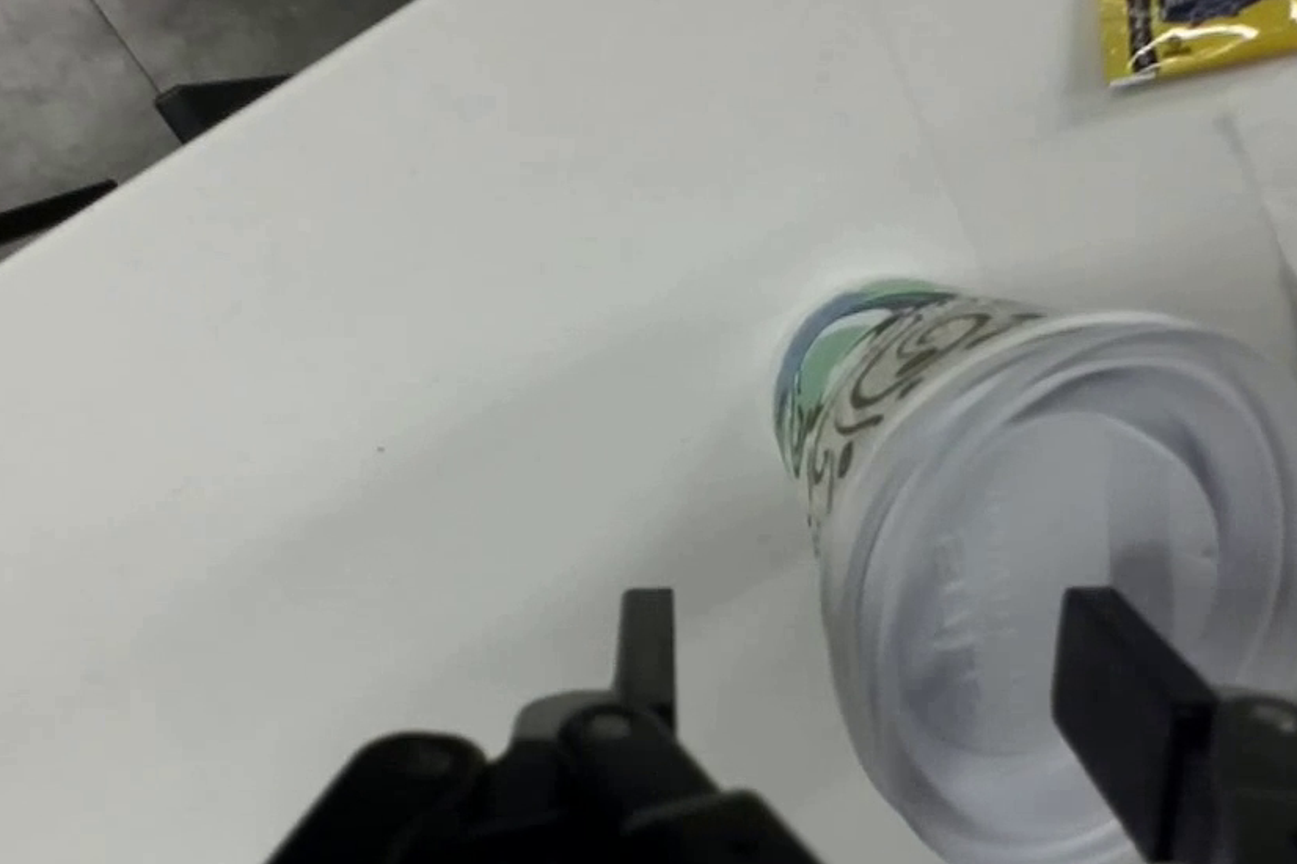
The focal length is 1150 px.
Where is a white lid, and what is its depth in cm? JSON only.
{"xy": [1115, 464], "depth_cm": 20.0}
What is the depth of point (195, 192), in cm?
26.6
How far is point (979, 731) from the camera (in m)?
0.210
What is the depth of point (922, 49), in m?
0.274
